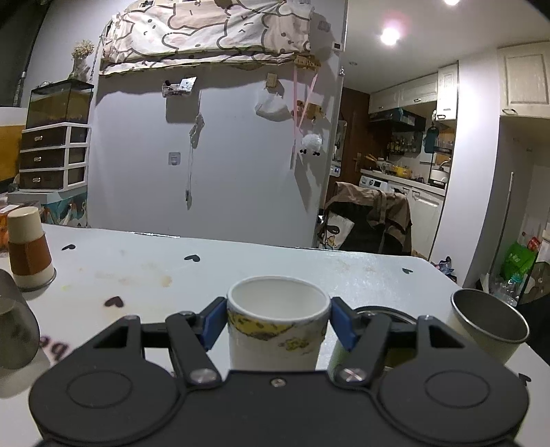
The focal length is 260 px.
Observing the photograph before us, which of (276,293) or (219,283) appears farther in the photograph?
(219,283)

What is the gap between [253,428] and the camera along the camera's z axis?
0.040 meters

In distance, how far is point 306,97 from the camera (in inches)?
37.66

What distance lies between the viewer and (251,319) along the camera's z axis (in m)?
0.117

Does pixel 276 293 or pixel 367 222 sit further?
pixel 367 222

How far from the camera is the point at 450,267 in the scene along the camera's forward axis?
1456 mm

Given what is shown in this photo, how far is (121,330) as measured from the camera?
76mm

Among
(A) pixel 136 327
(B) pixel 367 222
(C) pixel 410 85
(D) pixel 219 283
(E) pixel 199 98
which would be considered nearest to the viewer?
(A) pixel 136 327

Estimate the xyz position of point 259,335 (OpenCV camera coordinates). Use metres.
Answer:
(-0.010, 0.047, 0.118)

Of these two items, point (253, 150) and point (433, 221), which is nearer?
point (253, 150)

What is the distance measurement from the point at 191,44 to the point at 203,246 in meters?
0.922

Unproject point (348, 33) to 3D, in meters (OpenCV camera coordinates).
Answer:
(0.519, -1.580, 1.450)

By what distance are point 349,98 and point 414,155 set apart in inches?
44.84

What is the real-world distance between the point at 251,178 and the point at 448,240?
4.639ft

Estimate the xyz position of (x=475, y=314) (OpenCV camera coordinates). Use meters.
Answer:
(0.173, 0.067, 0.172)

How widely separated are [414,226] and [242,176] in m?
1.590

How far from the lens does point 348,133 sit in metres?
3.090

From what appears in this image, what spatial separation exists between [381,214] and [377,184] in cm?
165.0

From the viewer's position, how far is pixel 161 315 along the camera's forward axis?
265mm

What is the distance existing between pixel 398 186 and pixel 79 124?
250.8cm

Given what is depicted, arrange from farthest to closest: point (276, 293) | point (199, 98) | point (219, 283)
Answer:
point (199, 98) → point (219, 283) → point (276, 293)

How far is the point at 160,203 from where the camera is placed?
104.8cm

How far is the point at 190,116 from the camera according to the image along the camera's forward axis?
94.6 cm
